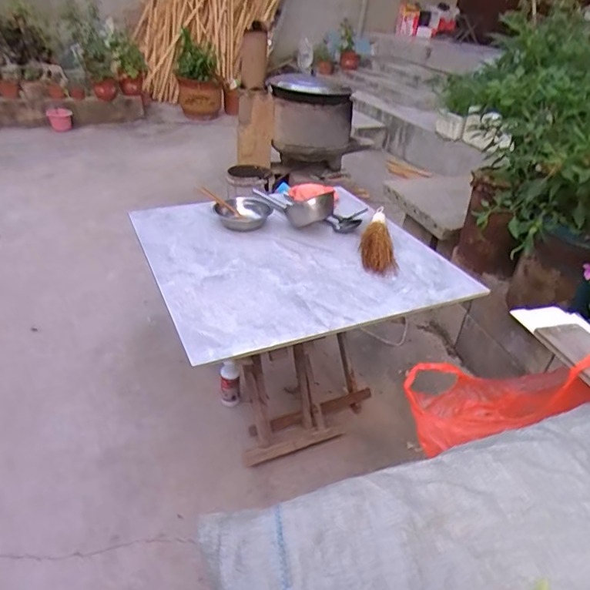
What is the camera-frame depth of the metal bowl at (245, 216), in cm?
145.4
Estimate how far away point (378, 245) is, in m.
1.358
